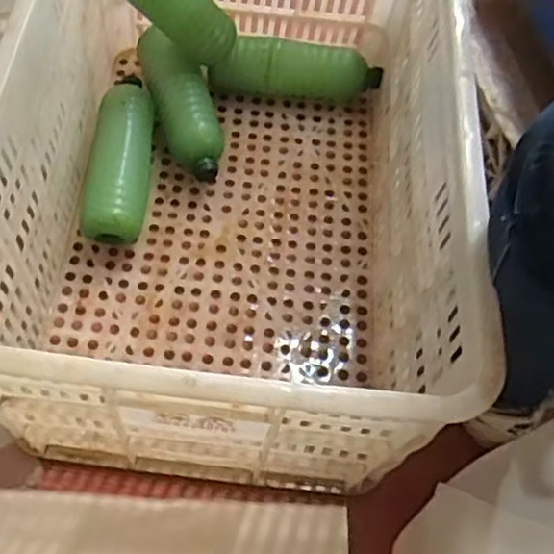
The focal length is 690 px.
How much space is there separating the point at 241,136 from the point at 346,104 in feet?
0.51

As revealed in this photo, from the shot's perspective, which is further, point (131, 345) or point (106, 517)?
point (131, 345)

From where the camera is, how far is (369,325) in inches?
32.13

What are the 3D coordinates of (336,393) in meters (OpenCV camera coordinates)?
(0.038, 0.076, 0.464)

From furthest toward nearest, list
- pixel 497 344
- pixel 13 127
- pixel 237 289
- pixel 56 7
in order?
pixel 237 289 → pixel 56 7 → pixel 13 127 → pixel 497 344

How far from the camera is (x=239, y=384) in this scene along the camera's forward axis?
0.46 meters

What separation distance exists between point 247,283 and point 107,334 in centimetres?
17.4

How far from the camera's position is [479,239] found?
1.762ft

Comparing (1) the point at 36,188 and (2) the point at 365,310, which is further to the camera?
(2) the point at 365,310

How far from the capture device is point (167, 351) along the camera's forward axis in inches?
30.60

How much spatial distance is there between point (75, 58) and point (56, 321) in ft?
0.97

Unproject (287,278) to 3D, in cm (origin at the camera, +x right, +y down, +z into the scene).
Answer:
(1.2, 0.1, 84.0)

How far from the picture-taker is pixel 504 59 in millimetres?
797

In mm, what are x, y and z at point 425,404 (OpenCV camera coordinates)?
(97, 83, 472)

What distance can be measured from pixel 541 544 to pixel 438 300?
0.30m

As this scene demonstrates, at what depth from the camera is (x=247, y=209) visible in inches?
34.47

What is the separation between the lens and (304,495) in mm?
734

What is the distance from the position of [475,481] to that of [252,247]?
35.4cm

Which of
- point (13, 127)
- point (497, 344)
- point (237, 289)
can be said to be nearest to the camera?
point (497, 344)

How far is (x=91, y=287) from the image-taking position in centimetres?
80.2

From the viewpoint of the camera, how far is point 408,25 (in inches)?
32.41

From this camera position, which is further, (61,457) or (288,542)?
(61,457)

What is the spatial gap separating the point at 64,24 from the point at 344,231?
1.346 feet
